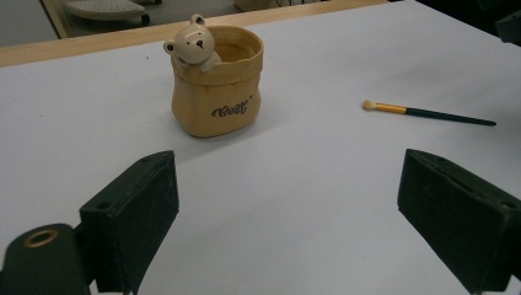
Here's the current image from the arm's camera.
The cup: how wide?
about 0.07 meters
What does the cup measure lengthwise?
about 0.10 meters
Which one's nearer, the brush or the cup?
the cup
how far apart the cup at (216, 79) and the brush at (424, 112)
about 0.24 meters
